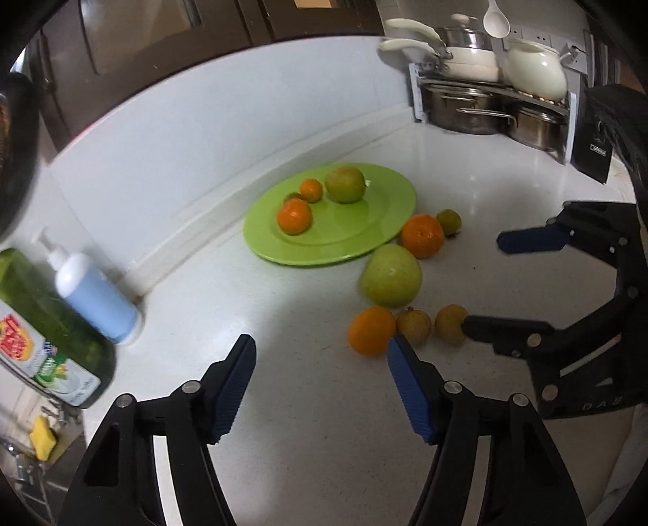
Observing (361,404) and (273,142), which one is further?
(273,142)

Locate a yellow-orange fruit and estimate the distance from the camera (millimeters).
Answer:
(371, 330), 166 millimeters

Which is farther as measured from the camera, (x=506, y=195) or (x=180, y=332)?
(x=506, y=195)

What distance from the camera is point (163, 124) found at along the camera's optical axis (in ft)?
0.771

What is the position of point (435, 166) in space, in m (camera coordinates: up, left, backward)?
(0.182, -0.190, -0.356)

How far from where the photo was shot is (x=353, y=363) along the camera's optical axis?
0.592 feet

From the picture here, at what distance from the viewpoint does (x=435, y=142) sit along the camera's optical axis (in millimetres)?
427

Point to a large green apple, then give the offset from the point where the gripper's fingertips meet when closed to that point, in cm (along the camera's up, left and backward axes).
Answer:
(390,274), offset (3.5, -5.0, -4.5)

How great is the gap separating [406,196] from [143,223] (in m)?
0.354

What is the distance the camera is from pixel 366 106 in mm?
439

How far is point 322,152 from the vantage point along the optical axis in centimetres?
41.3

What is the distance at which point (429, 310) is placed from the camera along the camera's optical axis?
19.3 cm

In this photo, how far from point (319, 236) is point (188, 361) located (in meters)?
0.197

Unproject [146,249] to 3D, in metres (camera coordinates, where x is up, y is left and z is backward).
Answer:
(0.038, 0.255, -0.297)

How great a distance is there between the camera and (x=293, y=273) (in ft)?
0.856

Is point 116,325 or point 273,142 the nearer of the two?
point 116,325

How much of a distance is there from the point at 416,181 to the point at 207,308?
13.01 inches

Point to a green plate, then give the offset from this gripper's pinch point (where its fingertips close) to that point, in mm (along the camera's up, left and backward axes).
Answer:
(389, 210), offset (111, -80, -148)

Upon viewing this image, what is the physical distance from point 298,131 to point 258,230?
0.691 ft

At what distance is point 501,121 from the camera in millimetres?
402
